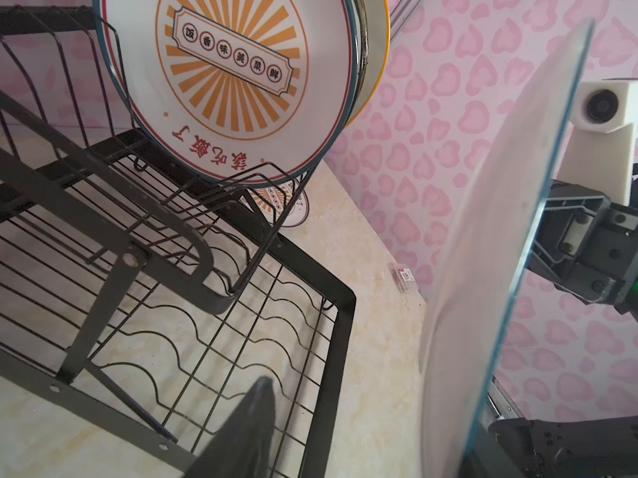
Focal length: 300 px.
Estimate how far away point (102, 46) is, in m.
0.23
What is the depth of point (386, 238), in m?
0.89
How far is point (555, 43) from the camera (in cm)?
62.0
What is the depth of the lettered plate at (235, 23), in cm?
23.4
